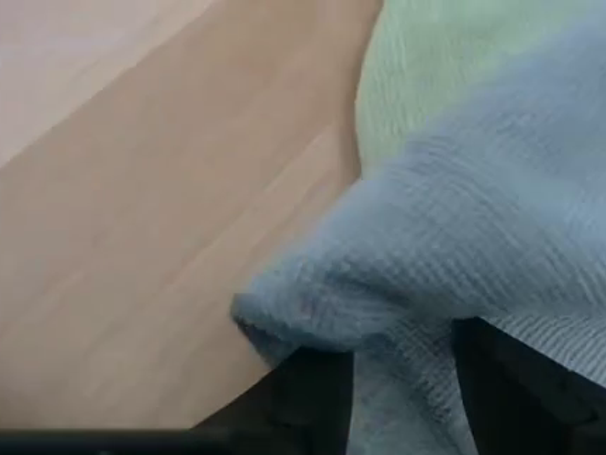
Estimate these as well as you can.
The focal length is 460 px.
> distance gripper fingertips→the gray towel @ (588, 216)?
55 mm.
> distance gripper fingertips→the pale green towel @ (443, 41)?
86 mm.
